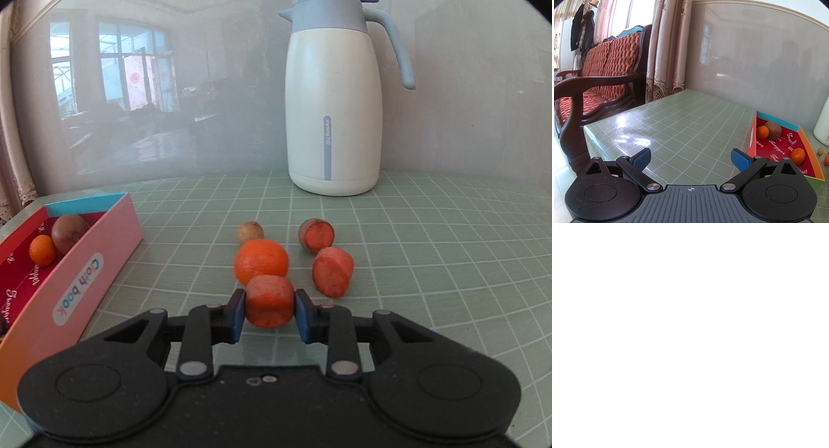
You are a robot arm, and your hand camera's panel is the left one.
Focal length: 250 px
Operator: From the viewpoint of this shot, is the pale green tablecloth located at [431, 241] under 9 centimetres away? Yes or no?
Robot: no
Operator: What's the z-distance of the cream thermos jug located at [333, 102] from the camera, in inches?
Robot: 10.1 inches
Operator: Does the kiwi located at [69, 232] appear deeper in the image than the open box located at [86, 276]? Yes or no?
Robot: yes
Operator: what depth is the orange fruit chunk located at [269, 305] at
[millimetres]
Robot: 120 millimetres
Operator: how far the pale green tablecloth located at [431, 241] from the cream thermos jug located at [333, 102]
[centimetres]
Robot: 18.3 centimetres
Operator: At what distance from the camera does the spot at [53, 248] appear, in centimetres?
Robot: 23.2 centimetres
